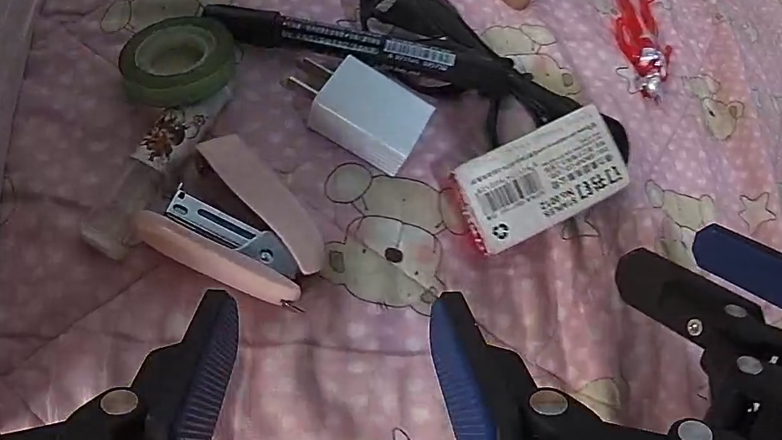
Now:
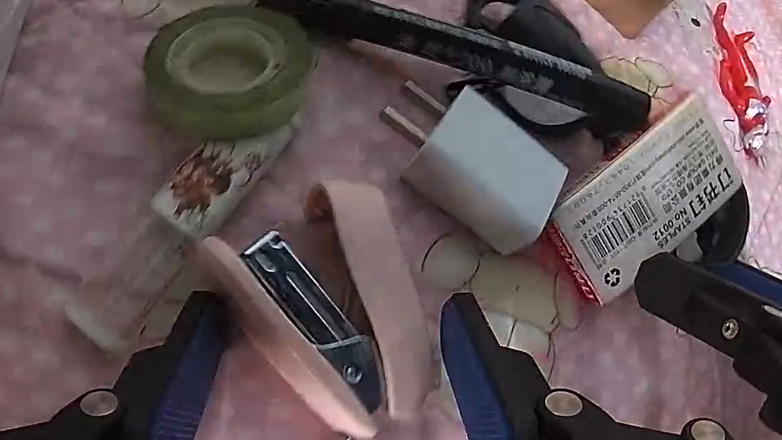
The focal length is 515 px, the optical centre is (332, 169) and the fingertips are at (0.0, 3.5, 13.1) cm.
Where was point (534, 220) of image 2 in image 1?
[405, 149]
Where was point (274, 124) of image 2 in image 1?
[210, 93]
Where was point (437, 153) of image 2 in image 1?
[324, 110]
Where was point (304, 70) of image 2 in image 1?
[229, 57]
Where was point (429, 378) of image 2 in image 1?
[329, 264]
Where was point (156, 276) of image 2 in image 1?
[140, 201]
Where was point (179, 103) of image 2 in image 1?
[145, 87]
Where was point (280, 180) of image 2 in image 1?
[218, 132]
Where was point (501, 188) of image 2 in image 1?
[375, 125]
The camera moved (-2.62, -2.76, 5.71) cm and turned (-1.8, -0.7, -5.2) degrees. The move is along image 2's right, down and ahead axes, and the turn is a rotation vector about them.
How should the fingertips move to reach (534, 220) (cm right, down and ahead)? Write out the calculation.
Same point in image 1: (405, 149)
Lens distortion: too large to triangulate
Estimated depth: about 13.8 cm
Right of the camera: about 5.7 cm
Down from the camera: about 1.4 cm
Offset = (right, down, depth) - fingertips = (5.7, 1.4, 13.8) - (0.0, 3.5, 13.1) = (5.7, -2.1, 0.7) cm
Is that point where the fingertips would close? no
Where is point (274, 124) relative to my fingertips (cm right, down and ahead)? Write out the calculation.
Same point in image 1: (210, 93)
Lens distortion: small
Corrected for the turn = (210, 93) rotated by (1.8, 0.7, 5.2) degrees = (224, 66)
Disparity in y = 66 - 124 = -58 px
Pixels from centre = 66 - 169 = -103 px
Depth = (focal length * move down - pixels from centre * move ahead) / disparity = (515 * (-2.76) - (-103) * 5.71) / (-58) = (-1421.4 - (-588.13)) / (-58) = -833.27 / (-58) = 14.4 cm
Right of the camera = (x - centre x) * depth / focal length = (274 - 332) * 14.4 / 515 = -1.6 cm
Down from the camera = (y - centre y) * depth / focal length = (124 - 169) * 14.4 / 515 = -1.3 cm
Offset = (right, down, depth) - fingertips = (-1.6, -1.3, 14.4) - (0.0, 3.5, 13.1) = (-1.6, -4.8, 1.3) cm
Is that point where the fingertips would close? no
